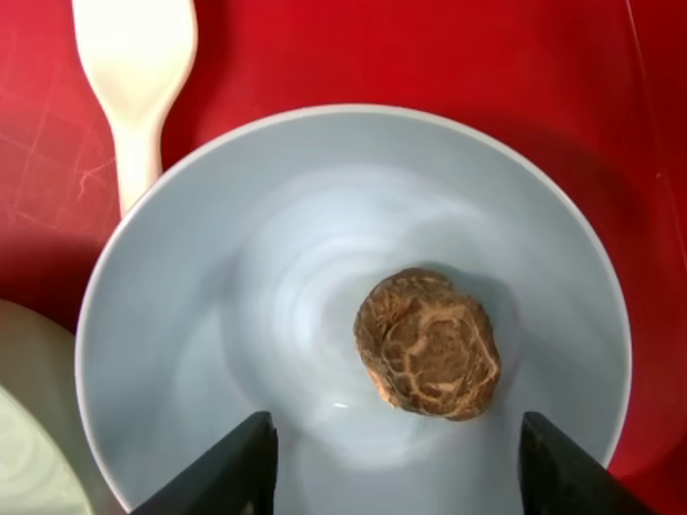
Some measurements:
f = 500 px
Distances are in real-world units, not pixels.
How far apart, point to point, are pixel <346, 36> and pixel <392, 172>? approx 0.044 m
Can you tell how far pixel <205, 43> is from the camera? Approximately 0.140 m.
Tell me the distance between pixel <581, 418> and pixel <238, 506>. Around 0.075 m.
